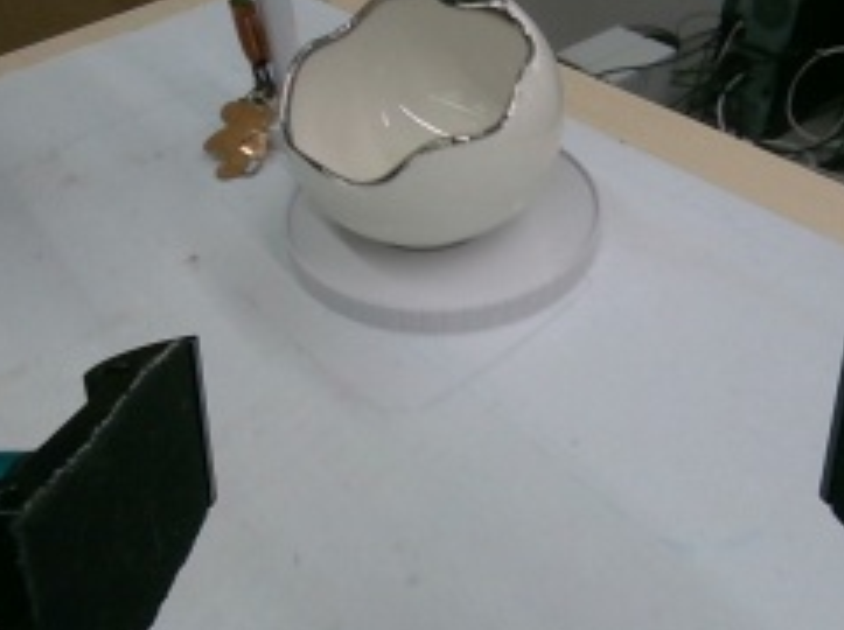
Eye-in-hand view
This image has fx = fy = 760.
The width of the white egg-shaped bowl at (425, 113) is 126 mm.
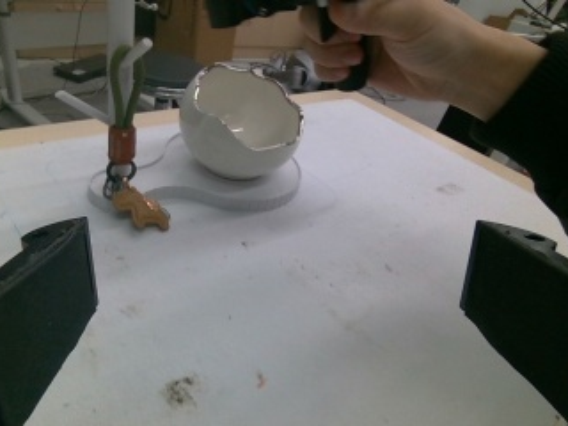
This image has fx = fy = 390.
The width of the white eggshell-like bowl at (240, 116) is 126 mm.
